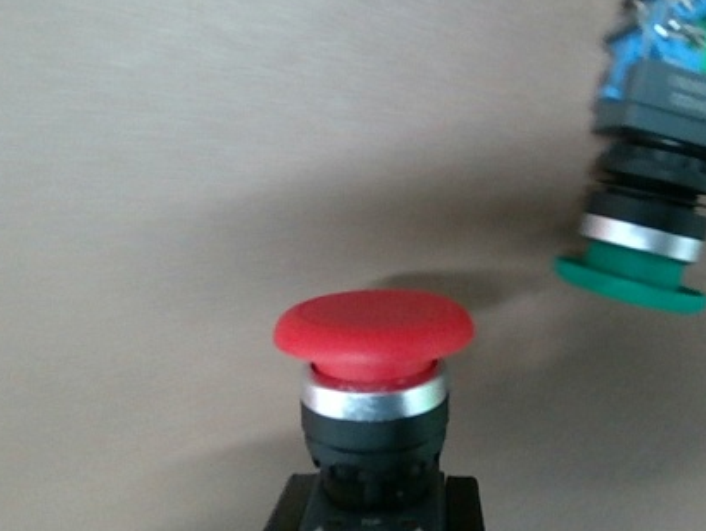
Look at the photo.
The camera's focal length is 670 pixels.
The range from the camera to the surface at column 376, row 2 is 17 cm.
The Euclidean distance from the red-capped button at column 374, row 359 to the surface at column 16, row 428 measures 13 cm.
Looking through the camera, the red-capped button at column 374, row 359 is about 12 cm away.
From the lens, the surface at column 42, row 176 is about 18 cm away.
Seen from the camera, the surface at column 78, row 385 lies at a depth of 20 cm.
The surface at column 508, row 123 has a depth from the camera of 17 cm.
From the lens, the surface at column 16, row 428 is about 20 cm away.
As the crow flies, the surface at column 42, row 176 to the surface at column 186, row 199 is 4 cm.
